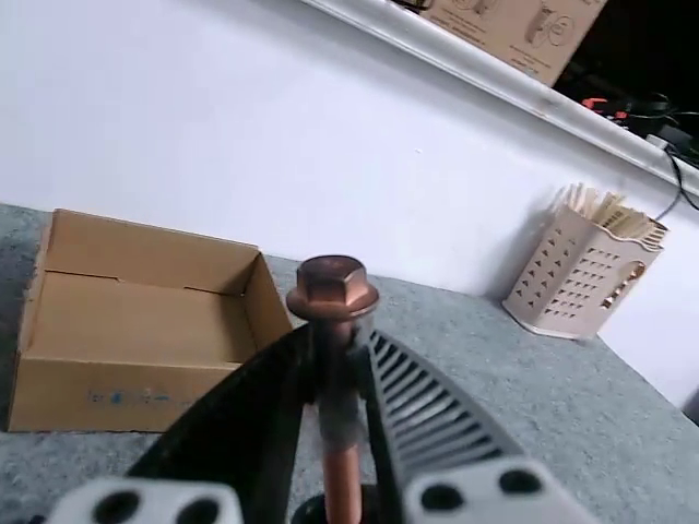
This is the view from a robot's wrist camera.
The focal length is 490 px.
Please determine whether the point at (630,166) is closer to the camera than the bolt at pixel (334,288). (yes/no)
No.
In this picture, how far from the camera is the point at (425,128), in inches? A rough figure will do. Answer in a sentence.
Relative to the camera, the point at (425,128) sits at a depth of 20 inches.
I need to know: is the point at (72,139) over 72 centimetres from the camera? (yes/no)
No.
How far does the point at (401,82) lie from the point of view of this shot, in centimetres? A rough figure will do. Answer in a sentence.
The point at (401,82) sits 48 centimetres from the camera.
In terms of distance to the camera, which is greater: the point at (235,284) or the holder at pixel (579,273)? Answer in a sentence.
Given the point at (235,284) and the holder at pixel (579,273), the farther one from the lens is the holder at pixel (579,273).
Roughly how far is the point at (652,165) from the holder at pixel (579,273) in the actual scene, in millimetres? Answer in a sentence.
The distance from the point at (652,165) to the holder at pixel (579,273) is 178 millimetres.
